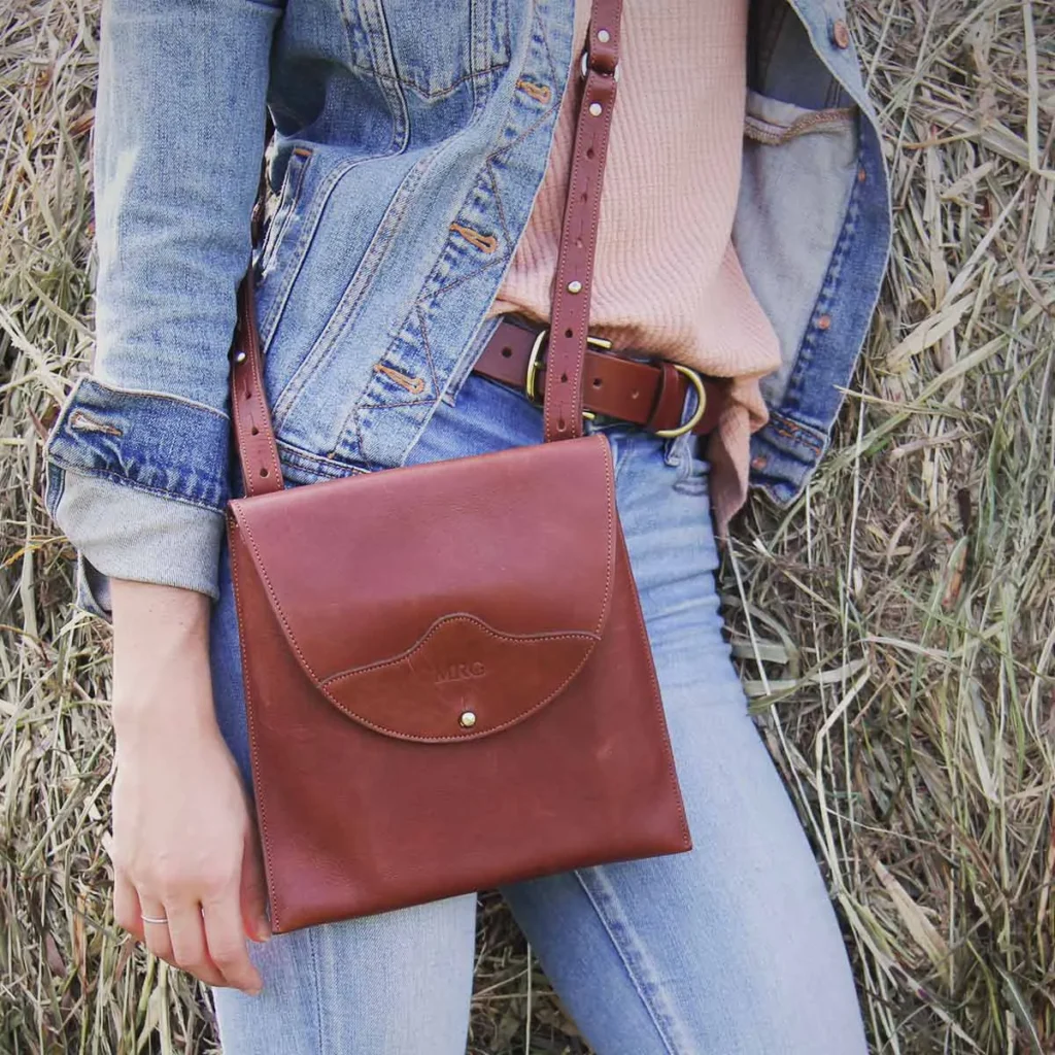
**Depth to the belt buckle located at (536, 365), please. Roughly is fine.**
95 centimeters

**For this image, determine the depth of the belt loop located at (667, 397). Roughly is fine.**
99 centimeters

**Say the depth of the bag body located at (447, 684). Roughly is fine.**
89 centimeters

